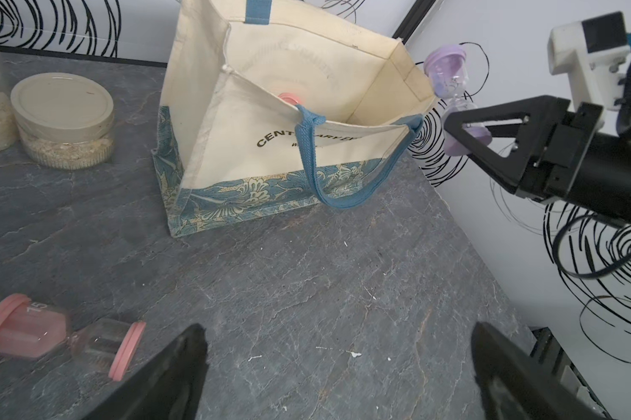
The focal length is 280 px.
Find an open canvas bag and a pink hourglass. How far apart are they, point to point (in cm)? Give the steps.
Open canvas bag: pixel (242, 126), depth: about 26.7 cm
Pink hourglass: pixel (56, 333), depth: about 23.7 cm
Gap in the image plane: about 22.1 cm
Depth gap = 26.7 - 23.7 = 3.0 cm
Straight-line distance = sqrt(gap in the image plane^2 + depth gap^2) = sqrt(22.1^2 + 3.0^2) = 22.3 cm
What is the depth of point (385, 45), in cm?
44.2
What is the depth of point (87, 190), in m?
0.33
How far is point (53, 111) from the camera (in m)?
0.29
